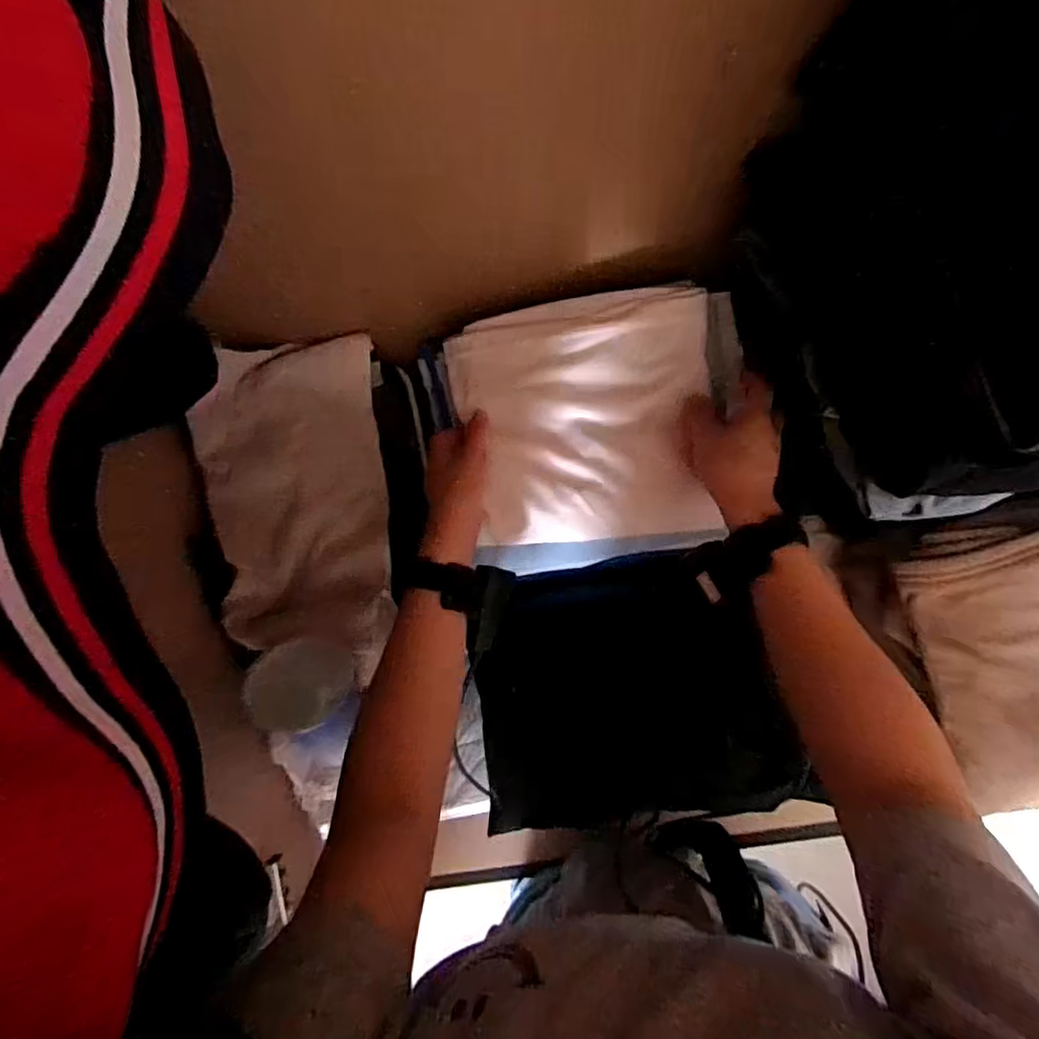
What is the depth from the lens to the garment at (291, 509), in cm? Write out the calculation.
Edge pixels: (324, 341), (362, 687)
True span across the line of sight ≈ 33.5 cm
Apparent span = √((362 - 324)² + (687 - 341)²) = 348 px
Focal length ≈ 610 px
Depth = focal length × true span / apparent span = 610 × 33.5 / 348 = 58.7 cm
